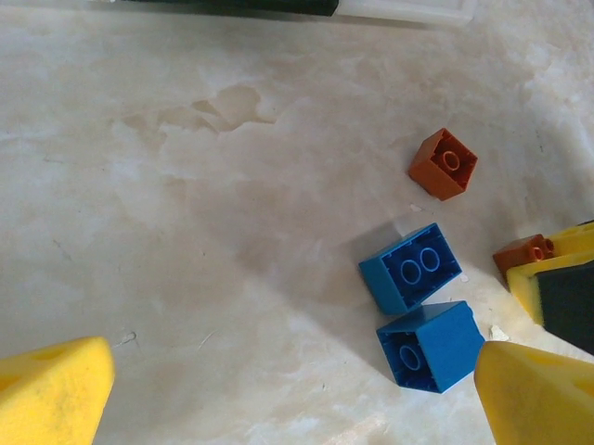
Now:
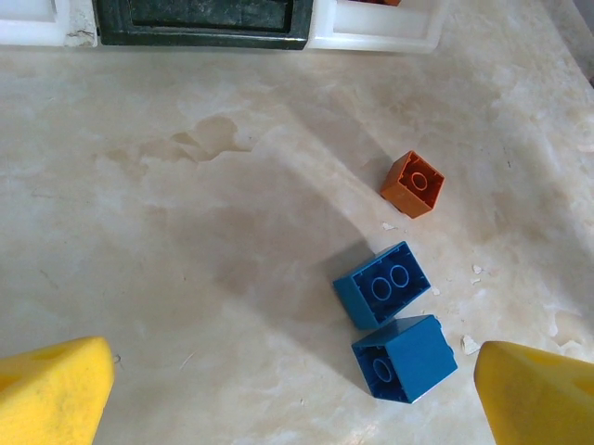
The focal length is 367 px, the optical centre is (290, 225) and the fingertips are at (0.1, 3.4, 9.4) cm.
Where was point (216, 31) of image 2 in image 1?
out of view
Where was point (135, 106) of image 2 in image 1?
[154, 70]
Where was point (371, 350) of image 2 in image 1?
[398, 337]
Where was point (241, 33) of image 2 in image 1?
out of view
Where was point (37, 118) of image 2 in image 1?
[50, 78]
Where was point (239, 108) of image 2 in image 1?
[263, 78]
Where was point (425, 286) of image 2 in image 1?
[456, 270]
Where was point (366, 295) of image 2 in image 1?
[395, 277]
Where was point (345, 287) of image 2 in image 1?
[372, 269]
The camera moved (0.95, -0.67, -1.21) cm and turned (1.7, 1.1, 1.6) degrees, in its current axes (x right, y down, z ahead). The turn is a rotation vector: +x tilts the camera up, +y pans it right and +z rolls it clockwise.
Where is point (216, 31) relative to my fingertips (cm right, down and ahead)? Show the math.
In image 1: out of view, so can't triangulate
Depth ≈ 20.2 cm
Right of the camera = (x − centre x) × depth ÷ focal length = (216 − 290) × 20.2 ÷ 367 = -4.1 cm
Down from the camera = (y − centre y) × depth ÷ focal length = (31 − 225) × 20.2 ÷ 367 = -10.7 cm
From the fingertips = (right, down, depth) − fingertips = (-4.1, -10.7, 20.2) − (0.1, 3.4, 9.4) = (-4.2, -14.1, 10.8) cm
If I closed now, would that point be between the fingertips? no
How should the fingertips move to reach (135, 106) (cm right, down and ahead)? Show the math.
In image 1: (154, 70)
Lens distortion: small
With the camera's turn undone = (154, 70) rotated by (-1.7, -1.1, -1.6) degrees = (143, 86)
Disparity in y = 86 − 106 = -20 px
Pixels from centre = 86 − 225 = -139 px
Depth = (focal length × move down − pixels from centre × move ahead) ÷ disparity = (367 × (-0.67) − (-139) × (-1.21)) ÷ (-20) = (-245.89 − 168.19) ÷ (-20) = -414.08 ÷ (-20) = 20.7 cm
Right of the camera = (x − centre x) × depth ÷ focal length = (135 − 290) × 20.7 ÷ 367 = -8.7 cm
Down from the camera = (y − centre y) × depth ÷ focal length = (106 − 225) × 20.7 ÷ 367 = -6.7 cm
From the fingertips = (right, down, depth) − fingertips = (-8.7, -6.7, 20.7) − (0.1, 3.4, 9.4) = (-8.8, -10.1, 11.3) cm
If I closed now, would that point be between the fingertips? no
